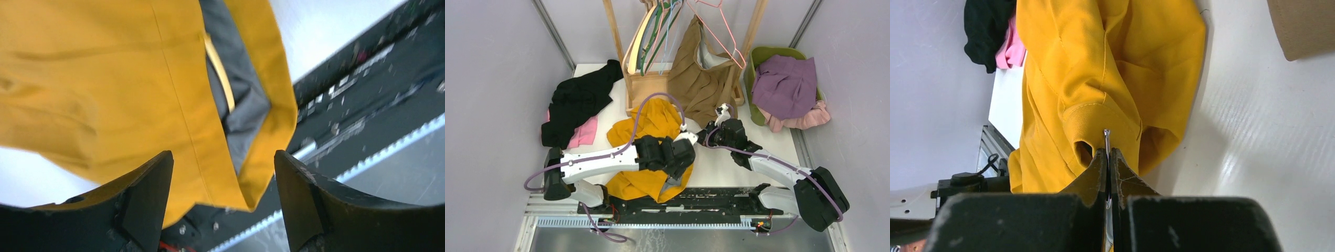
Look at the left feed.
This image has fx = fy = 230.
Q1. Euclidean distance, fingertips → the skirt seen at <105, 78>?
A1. 0.133 m.

